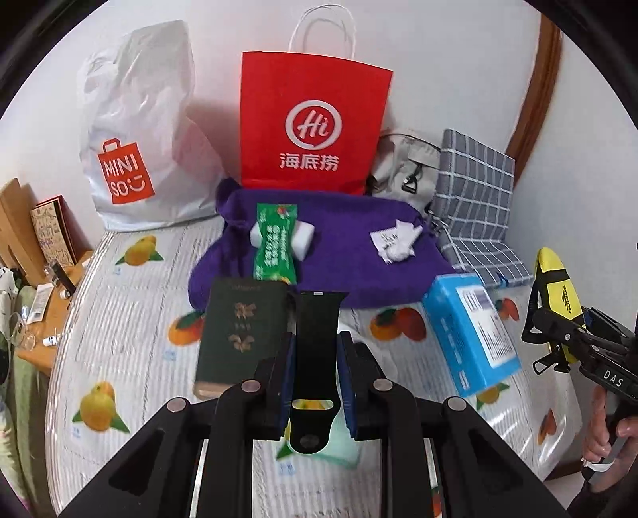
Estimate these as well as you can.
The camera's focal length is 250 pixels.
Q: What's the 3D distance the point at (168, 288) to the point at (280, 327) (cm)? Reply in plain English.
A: Measured in 3D, the distance from the point at (168, 288) to the point at (280, 327) is 18.1 cm.
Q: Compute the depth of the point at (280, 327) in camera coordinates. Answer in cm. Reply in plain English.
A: The camera sees the point at (280, 327) at a depth of 21.0 cm.
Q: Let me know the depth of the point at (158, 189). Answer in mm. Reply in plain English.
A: Seen from the camera, the point at (158, 189) lies at a depth of 275 mm.
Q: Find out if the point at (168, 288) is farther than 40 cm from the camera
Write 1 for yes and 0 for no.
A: 0
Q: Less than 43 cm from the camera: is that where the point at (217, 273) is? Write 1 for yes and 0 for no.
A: 1
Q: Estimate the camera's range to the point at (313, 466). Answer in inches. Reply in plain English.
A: The range from the camera to the point at (313, 466) is 7.2 in.
